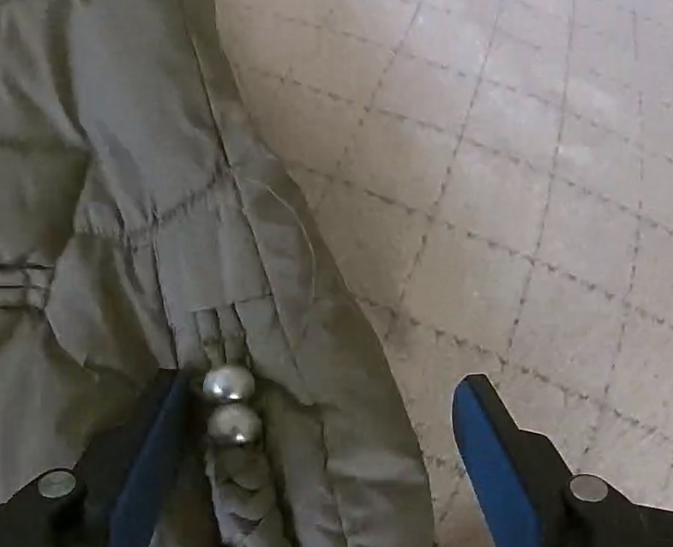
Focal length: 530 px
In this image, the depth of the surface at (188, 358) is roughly 10.7 centimeters.
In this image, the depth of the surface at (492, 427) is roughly 9.4 centimeters.
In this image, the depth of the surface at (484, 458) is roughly 9.5 centimeters.
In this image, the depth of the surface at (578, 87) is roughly 19.2 centimeters.
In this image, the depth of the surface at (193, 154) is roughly 11.9 centimeters.
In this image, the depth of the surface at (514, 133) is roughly 18.2 centimeters.
